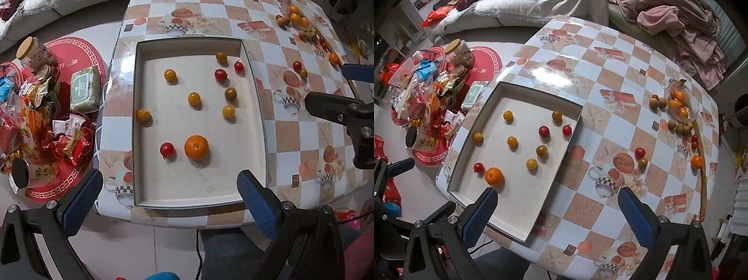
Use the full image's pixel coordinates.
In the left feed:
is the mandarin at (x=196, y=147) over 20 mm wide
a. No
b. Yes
b.
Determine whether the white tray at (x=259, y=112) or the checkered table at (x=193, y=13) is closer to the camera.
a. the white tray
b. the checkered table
a.
